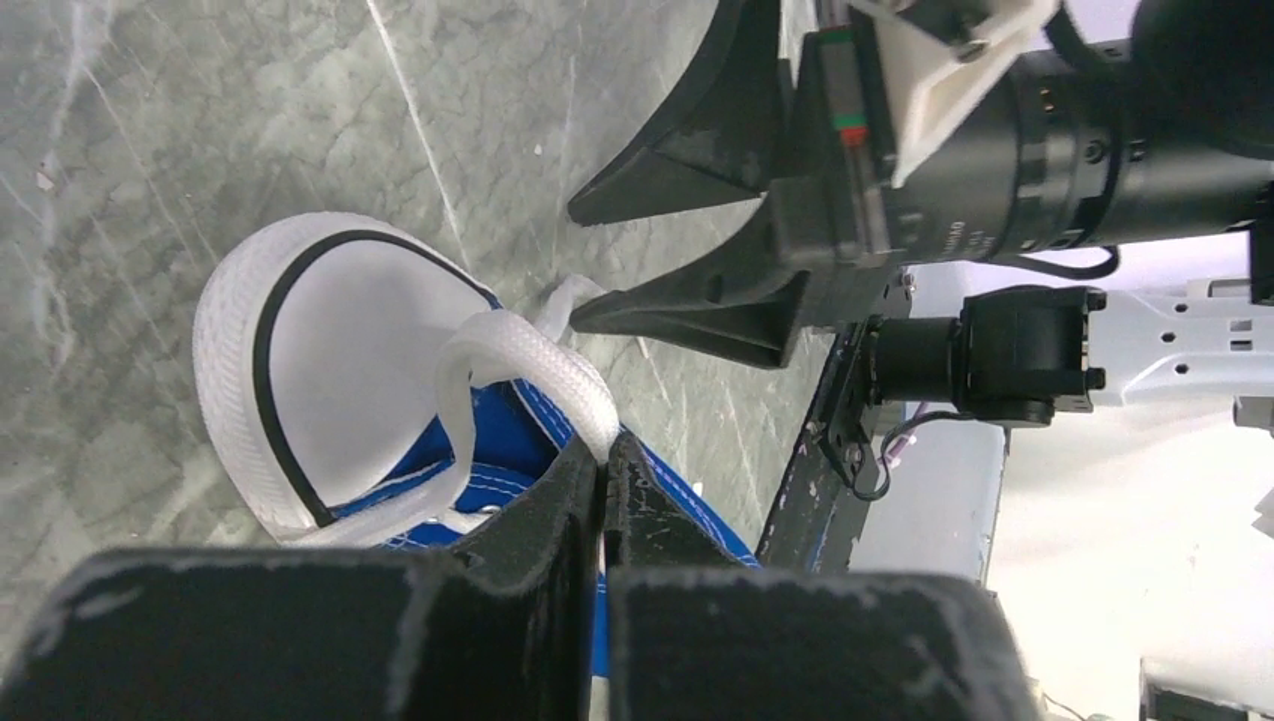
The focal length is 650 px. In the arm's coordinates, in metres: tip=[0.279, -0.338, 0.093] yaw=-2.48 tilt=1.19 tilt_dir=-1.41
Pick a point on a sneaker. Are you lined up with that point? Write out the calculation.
Sneaker: pixel (352, 334)
Spot straight below the gripper: (474, 432)
Error right in the picture ≈ -0.039 m
Error up in the picture ≈ 0.024 m
Picture right, in the arm's axes = (cos(yaw), sin(yaw)) = (cos(-2.48), sin(-2.48)) = (-0.789, -0.614)
Picture up, in the arm's axes = (-sin(yaw), cos(yaw)) = (0.614, -0.789)
Move = error right * picture right + error up * picture up = -0.039 * (-0.789, -0.614) + 0.024 * (0.614, -0.789) = (0.046, 0.005) m
New position = tip + move = (0.279, -0.338) + (0.046, 0.005) = (0.325, -0.333) m
Distance to move = sqrt(0.046^2 + 0.005^2) = 0.046 m
Lined up (within 0.02 m)? 0.046 >= 0.02, so no
